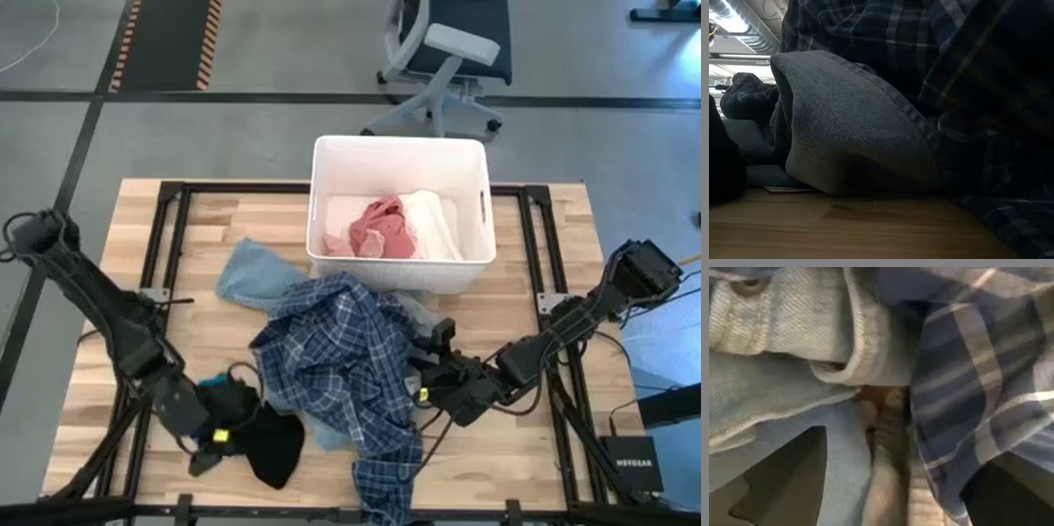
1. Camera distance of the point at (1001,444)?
About 8.6 cm
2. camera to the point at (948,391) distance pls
About 9.3 cm
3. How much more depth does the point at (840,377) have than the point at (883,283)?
About 2.7 cm
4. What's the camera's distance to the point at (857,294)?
About 9.4 cm
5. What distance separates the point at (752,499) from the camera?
About 6.3 cm
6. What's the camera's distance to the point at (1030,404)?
About 8.2 cm
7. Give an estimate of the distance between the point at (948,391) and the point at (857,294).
About 3.3 cm
